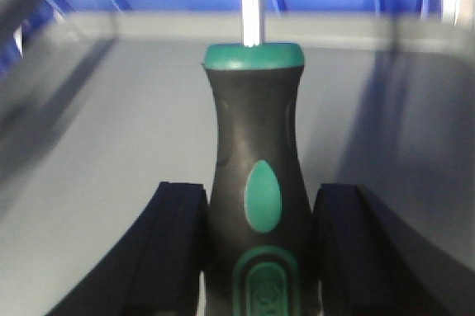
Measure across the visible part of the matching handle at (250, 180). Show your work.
Physical span ≈ 2.2 cm
Edges: (214, 181), (302, 179)
Span in pixels = √((302 - 214)² + (181 - 179)²) = 88 px
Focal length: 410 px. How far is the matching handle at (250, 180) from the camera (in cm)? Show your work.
Depth = focal length · physical span / span in pixels = 410 · 2.2 / 88 = 10.3 cm
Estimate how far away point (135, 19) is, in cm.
30.8
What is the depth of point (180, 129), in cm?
25.1
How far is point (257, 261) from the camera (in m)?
0.097
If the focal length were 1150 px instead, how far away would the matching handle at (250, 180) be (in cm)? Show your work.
Depth = focal length · physical span / span in pixels = 1150 · 2.2 / 88 = 28.8 cm
